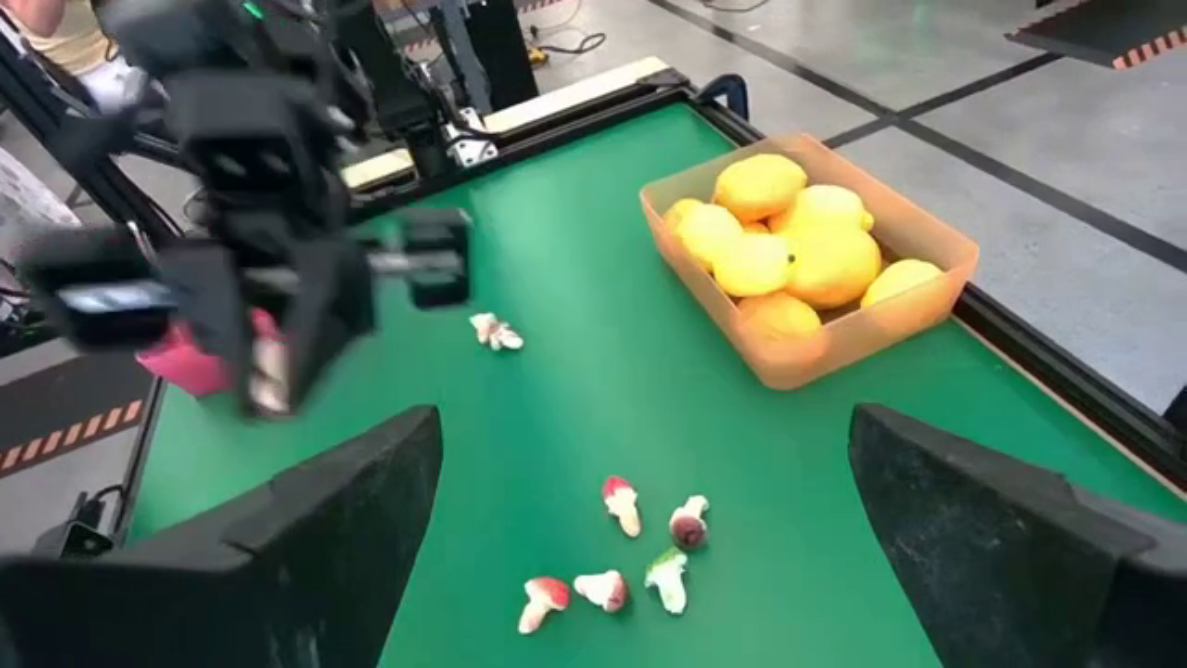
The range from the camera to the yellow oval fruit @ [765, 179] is 53.4 centimeters.
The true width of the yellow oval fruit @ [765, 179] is 5.5 centimeters.
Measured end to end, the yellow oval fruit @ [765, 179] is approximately 8.1 centimeters.
